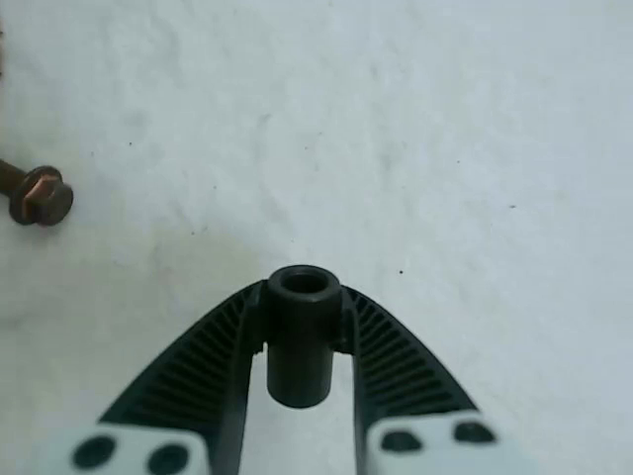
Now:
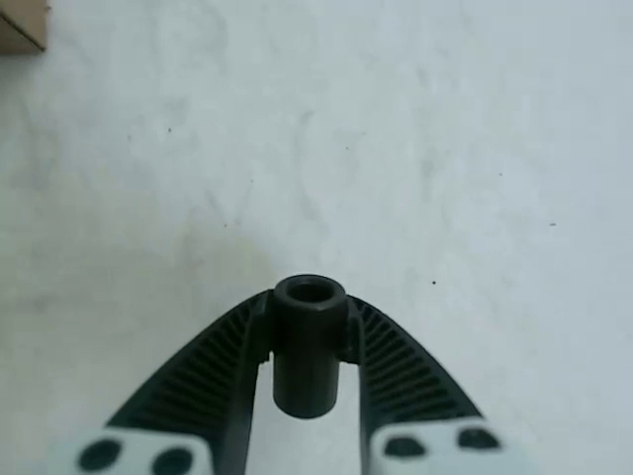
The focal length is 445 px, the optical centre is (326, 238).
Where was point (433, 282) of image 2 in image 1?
[400, 272]
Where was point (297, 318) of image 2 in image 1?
moved
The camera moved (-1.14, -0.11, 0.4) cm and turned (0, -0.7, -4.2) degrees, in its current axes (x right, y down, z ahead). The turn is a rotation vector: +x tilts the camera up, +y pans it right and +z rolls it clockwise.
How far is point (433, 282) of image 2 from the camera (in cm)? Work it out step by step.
Match in image 1: (400, 272)
Lens distortion: small
With the camera's turn undone = (400, 272) rotated by (0, 0.7, 4.2) degrees = (403, 278)
Disparity in x = 403 - 433 = -30 px
Pixels from centre = 403 - 326 = 77 px
Depth = (focal length × move right - pixels from centre × move ahead) / disparity = (445 × (-1.14) - 77 × 0.4) / (-30) = (-507.3 - 30.8) / (-30) = -538.1 / (-30) = 17.9 cm
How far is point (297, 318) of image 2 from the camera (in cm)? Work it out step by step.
Match in image 1: it moved, so can't triangulate
Depth ≈ 11.7 cm
